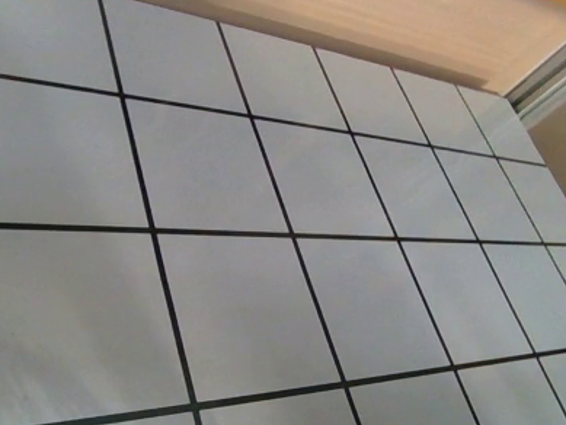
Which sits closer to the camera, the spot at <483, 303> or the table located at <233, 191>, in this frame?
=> table located at <233, 191>
